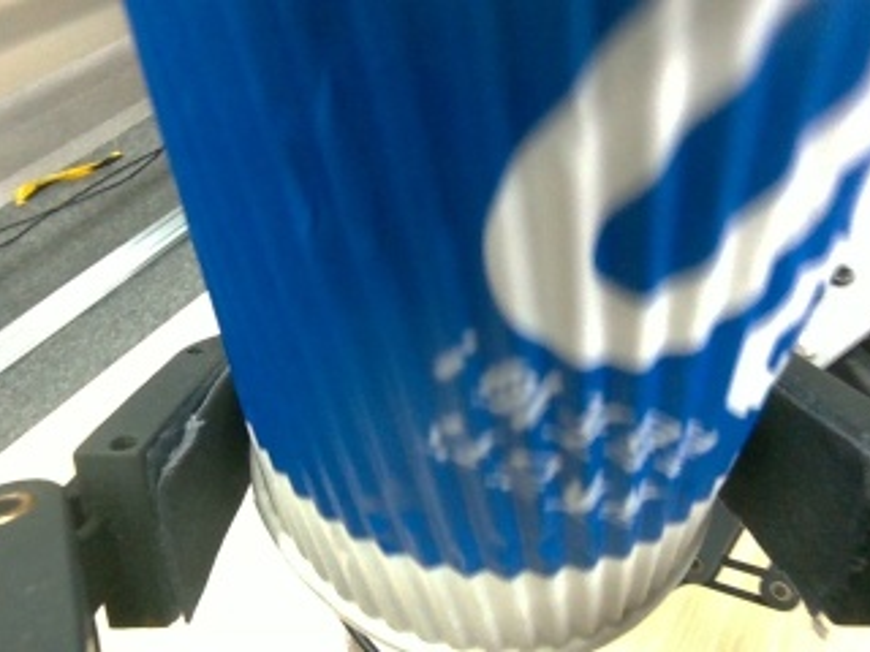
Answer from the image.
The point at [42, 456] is 0 centimeters above the table.
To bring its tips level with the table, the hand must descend 34 centimeters.
